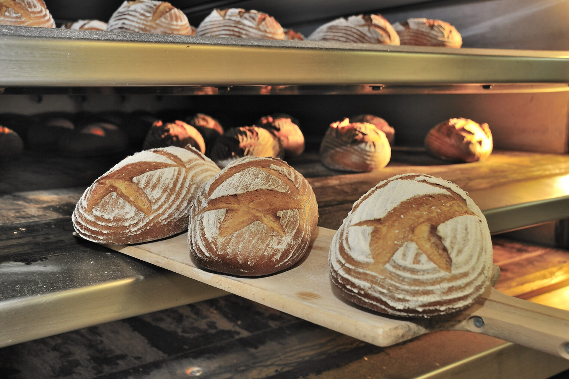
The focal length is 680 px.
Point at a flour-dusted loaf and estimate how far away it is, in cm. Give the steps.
Pixel: (413, 248)
Endpoints: (329, 255), (490, 242)
Span in the image = sqrt((490 - 329)**2 + (255 - 242)**2) = 162 px
Actual span ~ 21.5 cm
Distance = focal length * actual span / span in the image = 680 * 21.5 / 162 = 90.2 cm
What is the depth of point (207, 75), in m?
1.00
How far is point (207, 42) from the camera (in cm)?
100.0
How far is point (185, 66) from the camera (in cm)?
98.6
